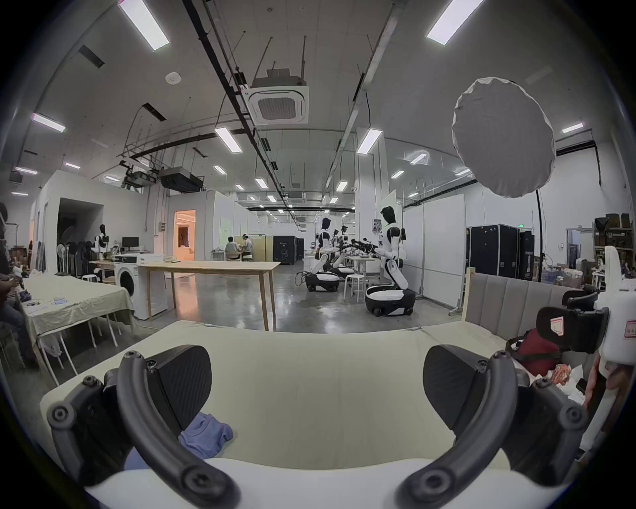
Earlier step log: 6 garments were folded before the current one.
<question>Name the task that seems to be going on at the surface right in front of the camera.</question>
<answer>Handling or folding fabric</answer>
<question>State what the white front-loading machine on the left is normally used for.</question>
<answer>It is normally used for washing clothes.</answer>
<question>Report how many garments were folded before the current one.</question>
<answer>6 garments were folded before the current one.</answer>
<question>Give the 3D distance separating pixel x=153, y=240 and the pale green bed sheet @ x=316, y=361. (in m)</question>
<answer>7.71m</answer>
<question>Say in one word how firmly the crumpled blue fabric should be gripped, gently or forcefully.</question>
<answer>Gently</answer>
